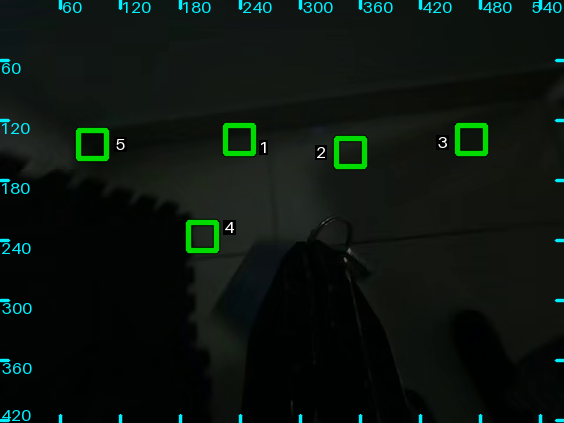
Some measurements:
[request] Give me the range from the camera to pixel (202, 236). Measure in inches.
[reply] 27.5 in
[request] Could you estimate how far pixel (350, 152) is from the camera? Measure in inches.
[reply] 29.0 in
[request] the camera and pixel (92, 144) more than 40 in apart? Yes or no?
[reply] no
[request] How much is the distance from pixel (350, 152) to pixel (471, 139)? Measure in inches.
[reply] 10.3 in
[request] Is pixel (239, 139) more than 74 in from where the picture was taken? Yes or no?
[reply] no
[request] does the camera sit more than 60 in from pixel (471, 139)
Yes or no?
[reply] no
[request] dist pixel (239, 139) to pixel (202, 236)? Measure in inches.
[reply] 8.7 in
